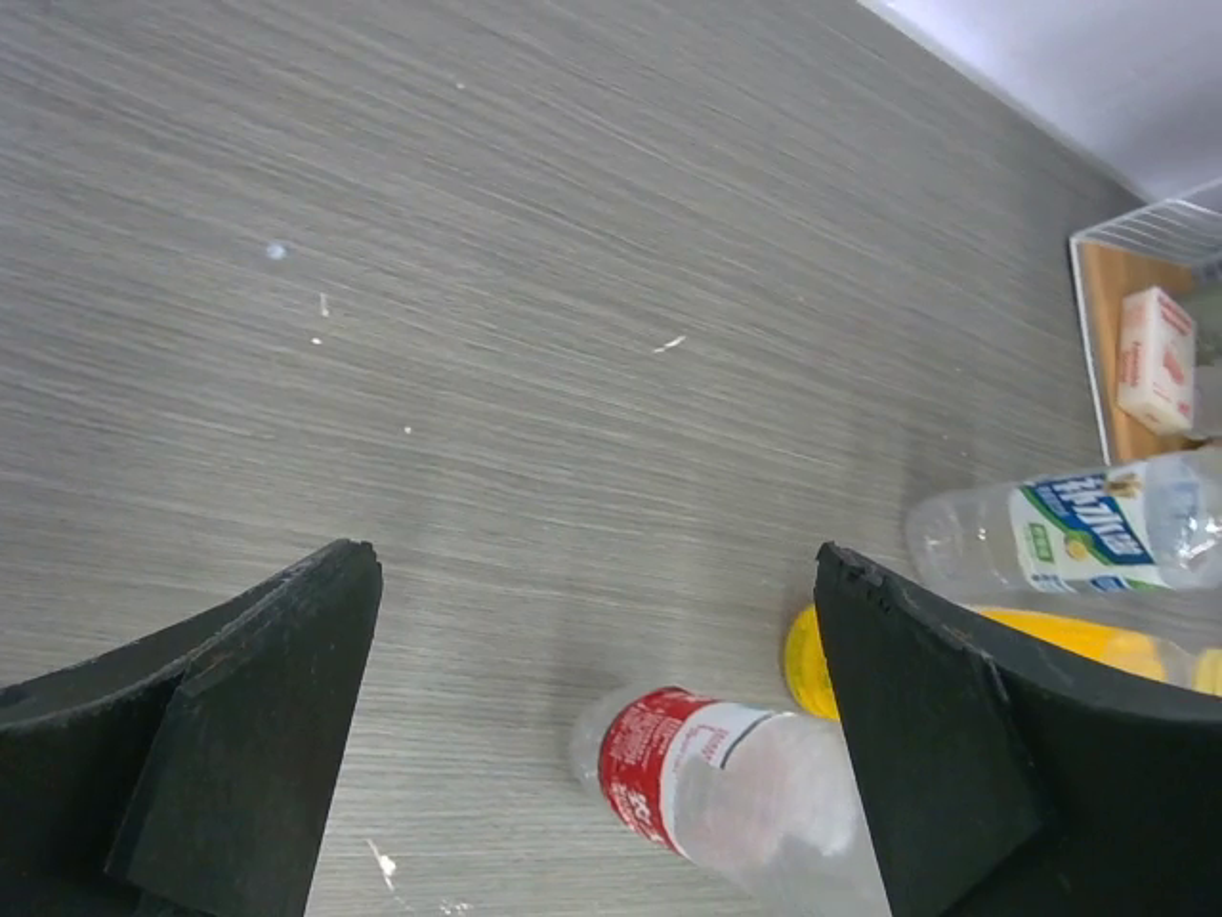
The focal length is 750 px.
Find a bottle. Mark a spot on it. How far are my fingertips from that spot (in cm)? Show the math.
Where the fingertips would meet: pixel (595, 554), depth ≈ 14.9 cm
Bottle: pixel (739, 788), depth ≈ 24.7 cm
Ahead = object depth − fingertip depth = 24.7 − 14.9 = 9.8 cm
Right of the fingertips ≈ 4.5 cm
Down from the fingertips ≈ 9.0 cm
Distance = √(ahead² + right² + down²) = √(9.8² + 4.5² + 9.0²) = 14.0 cm
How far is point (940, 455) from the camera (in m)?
0.527
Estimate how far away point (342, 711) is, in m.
0.128
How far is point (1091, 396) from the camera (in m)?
0.636
